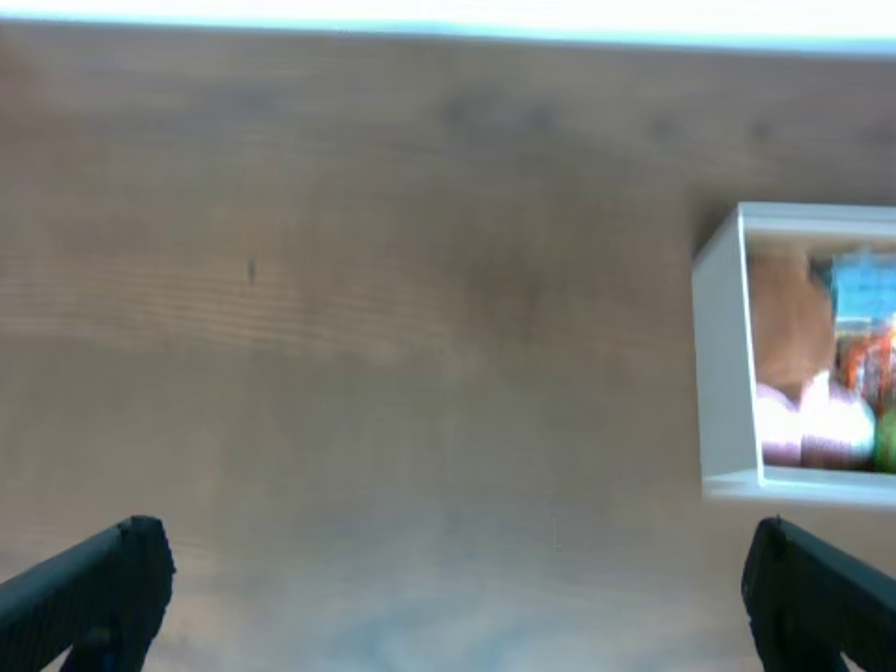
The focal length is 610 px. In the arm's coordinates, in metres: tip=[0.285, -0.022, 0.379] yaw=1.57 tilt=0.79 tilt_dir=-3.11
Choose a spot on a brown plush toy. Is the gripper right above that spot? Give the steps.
Brown plush toy: pixel (788, 299)
Spot straight below the gripper: (457, 548)
Gap right in the image ≈ 0.232 m
Gap up in the image ≈ 0.167 m
Image right, in the arm's axes = (cos(yaw), sin(yaw)) = (cos(1.57), sin(1.57)) = (0.001, 1.000)
Image up, in the arm's axes = (-sin(yaw), cos(yaw)) = (-1.000, 0.001)
Move = gap right × image right + gap up × image up = 0.232 × (0.001, 1.000) + 0.167 × (-1.000, 0.001) = (-0.167, 0.232) m
Goal = tip + move = (0.285, -0.022) + (-0.167, 0.232) = (0.118, 0.210) m
Length of the move = √((-0.167)² + 0.232²) = 0.286 m
Lined up (within 0.02 m)? 0.286 ≥ 0.02, so no
